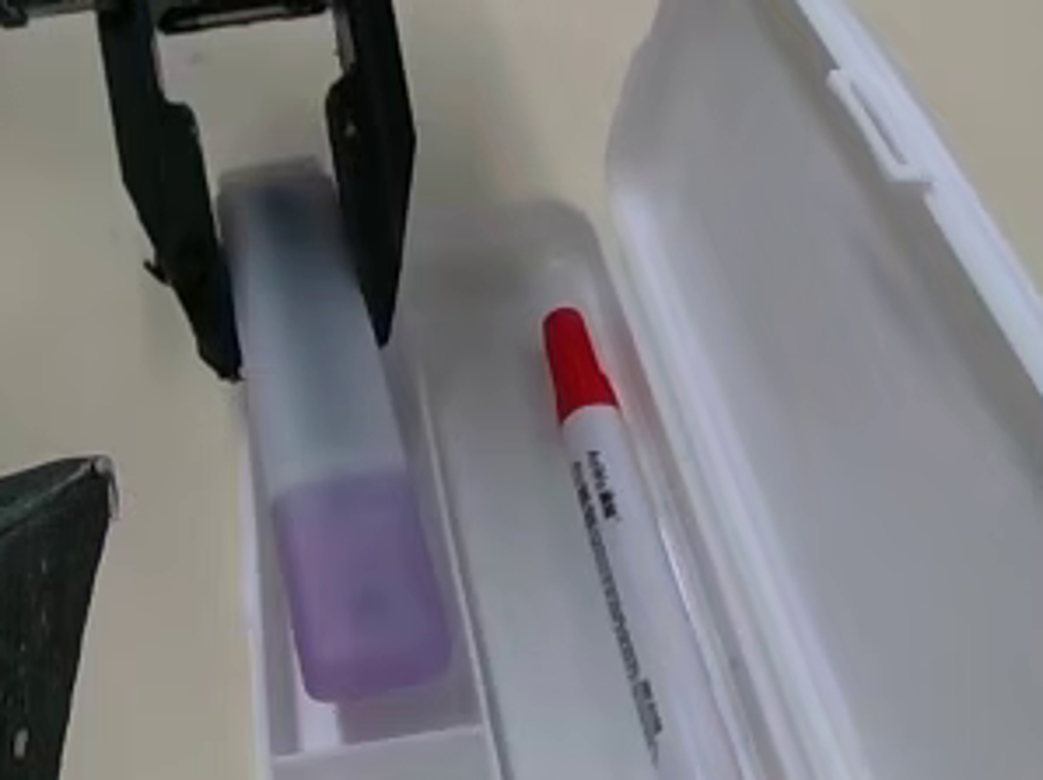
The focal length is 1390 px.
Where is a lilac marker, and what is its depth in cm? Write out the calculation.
Location: (369, 613)
Edges: (252, 447), (392, 416)
Size in the image = √((392 − 252)² + (447 − 416)²) = 143 px
True size ≈ 2.7 cm
Distance = focal length × true size ÷ size in the image = 1390 × 2.7 ÷ 143 = 26.2 cm
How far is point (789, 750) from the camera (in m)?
0.234
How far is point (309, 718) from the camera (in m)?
0.243
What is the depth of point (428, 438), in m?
0.286
